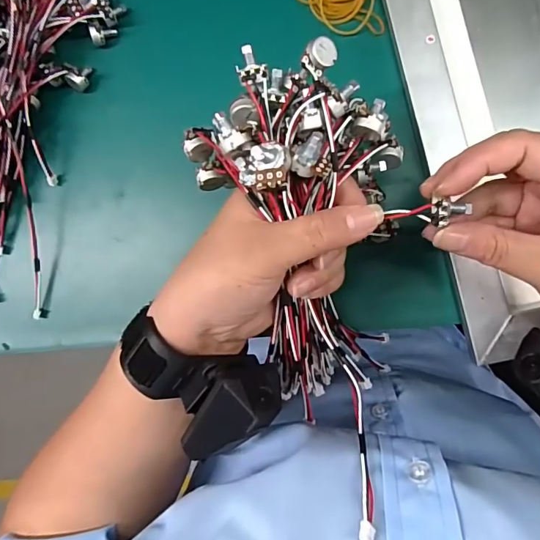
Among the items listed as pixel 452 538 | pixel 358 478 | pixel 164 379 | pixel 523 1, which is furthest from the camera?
pixel 523 1

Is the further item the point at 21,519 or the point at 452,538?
the point at 21,519

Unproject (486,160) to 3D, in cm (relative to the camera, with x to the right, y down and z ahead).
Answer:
(10.3, -5.2, 19.4)

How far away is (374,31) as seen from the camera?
31.0 cm

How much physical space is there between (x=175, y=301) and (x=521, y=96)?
0.912ft

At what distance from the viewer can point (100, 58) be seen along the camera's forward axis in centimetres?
35.7

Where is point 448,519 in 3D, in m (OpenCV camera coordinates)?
(0.076, 0.105, 0.191)

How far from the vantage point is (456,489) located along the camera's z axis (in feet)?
0.656

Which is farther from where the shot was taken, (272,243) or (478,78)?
(478,78)

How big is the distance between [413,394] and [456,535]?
13.2 cm

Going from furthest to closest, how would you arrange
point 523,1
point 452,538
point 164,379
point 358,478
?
point 523,1, point 164,379, point 358,478, point 452,538

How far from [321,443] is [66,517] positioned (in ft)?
0.545

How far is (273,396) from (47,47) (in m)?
0.306

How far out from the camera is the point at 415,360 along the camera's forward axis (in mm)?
403

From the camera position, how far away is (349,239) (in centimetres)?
20.8

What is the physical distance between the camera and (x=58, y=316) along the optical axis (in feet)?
1.242

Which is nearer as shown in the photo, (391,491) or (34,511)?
(391,491)

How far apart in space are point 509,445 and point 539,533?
134 millimetres

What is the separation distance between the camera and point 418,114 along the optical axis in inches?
11.50

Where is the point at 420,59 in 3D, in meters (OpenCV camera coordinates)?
(0.107, -0.149, 0.288)

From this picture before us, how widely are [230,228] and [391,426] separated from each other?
17.0 centimetres

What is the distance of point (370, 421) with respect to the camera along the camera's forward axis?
0.296 m

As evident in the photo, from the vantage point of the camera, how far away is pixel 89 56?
1.174 feet
